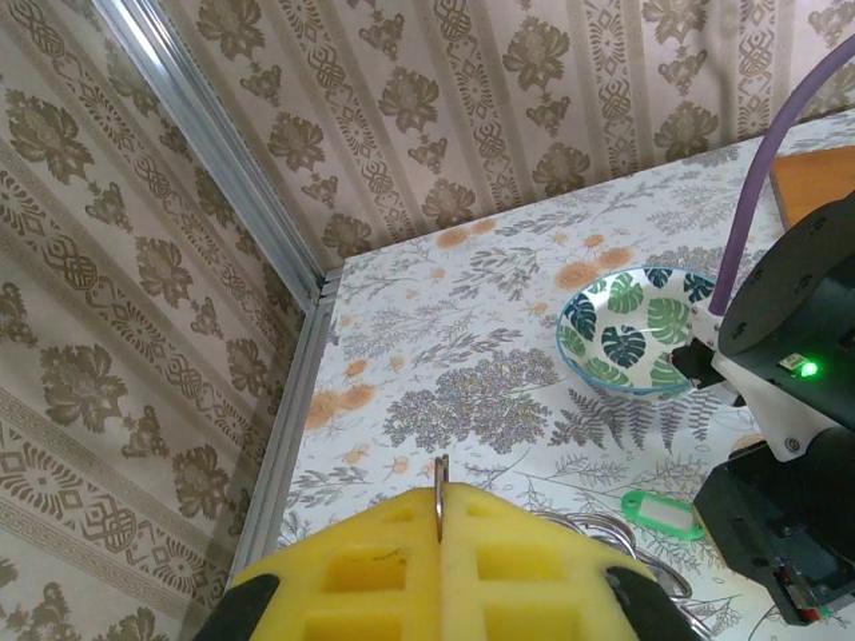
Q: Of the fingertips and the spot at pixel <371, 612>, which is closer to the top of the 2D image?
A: The fingertips are closer to the top edge than the spot at pixel <371, 612>.
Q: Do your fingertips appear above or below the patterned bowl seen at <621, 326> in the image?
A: In the image, the fingertips are below the patterned bowl seen at <621, 326>.
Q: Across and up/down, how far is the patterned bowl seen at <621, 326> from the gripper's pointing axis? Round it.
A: It's 15 cm right and 12 cm down in the gripper's frame.
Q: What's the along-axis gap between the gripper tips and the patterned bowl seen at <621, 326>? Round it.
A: 31 cm from the fingertips.
